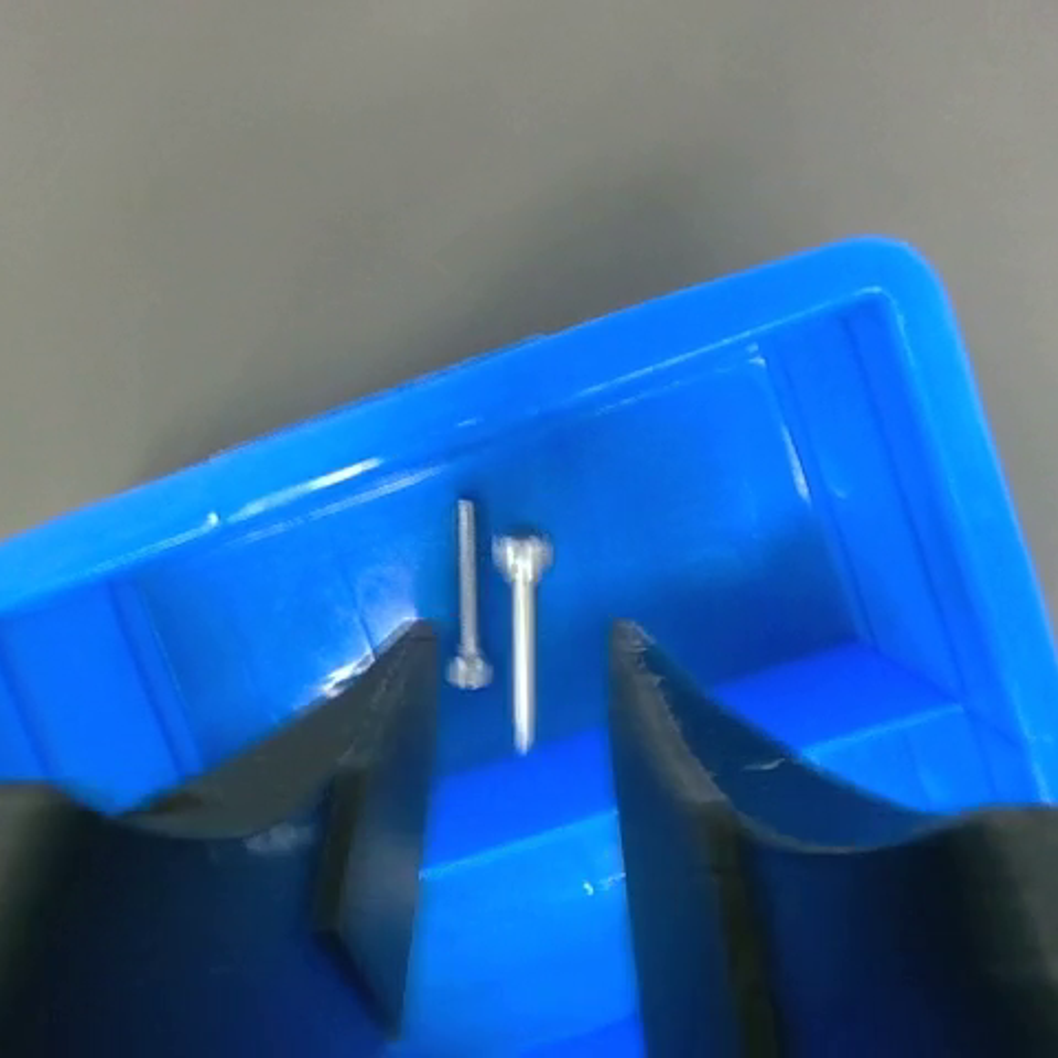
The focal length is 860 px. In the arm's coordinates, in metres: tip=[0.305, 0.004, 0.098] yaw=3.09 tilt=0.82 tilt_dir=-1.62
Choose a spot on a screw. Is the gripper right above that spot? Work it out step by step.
Screw: pixel (525, 556)
Where the gripper would land: (523, 589)
Error right in the image ≈ 0.002 m
Error up in the image ≈ 0.008 m
Image right, in the arm's axes = (cos(yaw), sin(yaw)) = (cos(3.09), sin(3.09)) = (-0.999, 0.052)
Image up, in the arm's axes = (-sin(yaw), cos(yaw)) = (-0.052, -0.999)
Move = error right · image right + error up · image up = 0.002 · (-0.999, 0.052) + 0.008 · (-0.052, -0.999) = (-0.002, -0.008) m
Target = tip + move = (0.305, 0.004) + (-0.002, -0.008) = (0.303, -0.004) m
Distance to move = √((-0.002)² + (-0.008)²) = 0.008 m
Lined up (within 0.02 m)? 0.008 < 0.02, so yes
